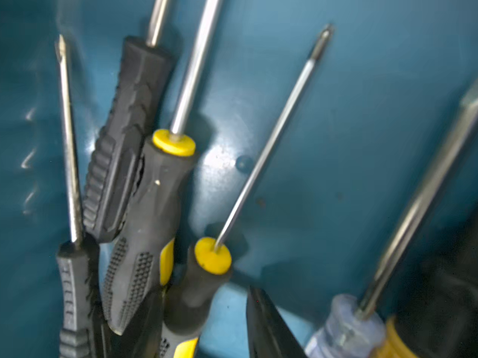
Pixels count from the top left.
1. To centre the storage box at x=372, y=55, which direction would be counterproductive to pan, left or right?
left
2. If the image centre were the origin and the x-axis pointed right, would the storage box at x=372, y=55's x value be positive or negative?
positive
